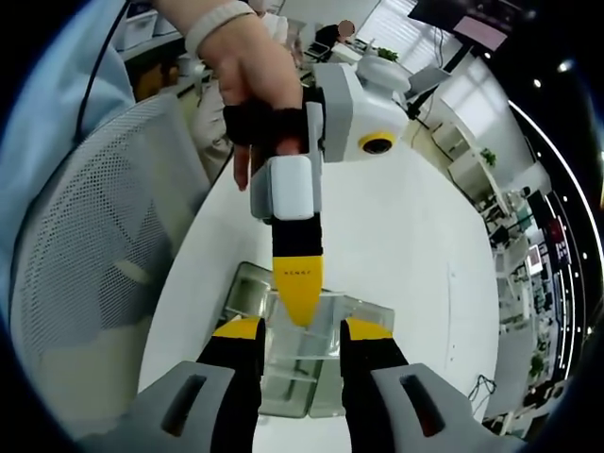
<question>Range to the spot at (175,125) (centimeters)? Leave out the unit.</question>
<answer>16.7</answer>
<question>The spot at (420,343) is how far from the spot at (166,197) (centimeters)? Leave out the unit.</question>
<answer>48.8</answer>
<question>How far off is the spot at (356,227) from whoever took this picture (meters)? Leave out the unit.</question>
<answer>0.347</answer>
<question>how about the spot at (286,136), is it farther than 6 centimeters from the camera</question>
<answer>Yes.</answer>
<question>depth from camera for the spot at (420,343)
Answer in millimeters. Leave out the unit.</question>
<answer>297</answer>
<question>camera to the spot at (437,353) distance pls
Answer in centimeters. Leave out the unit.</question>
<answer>30.3</answer>
